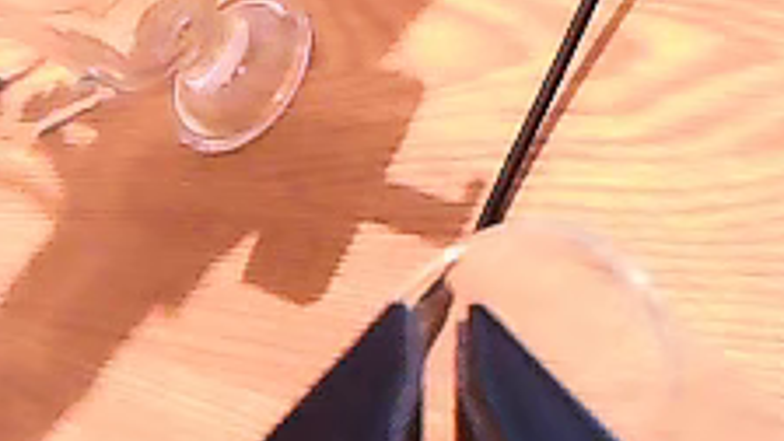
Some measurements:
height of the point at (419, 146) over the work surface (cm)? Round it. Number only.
0
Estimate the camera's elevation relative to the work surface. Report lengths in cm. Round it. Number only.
31
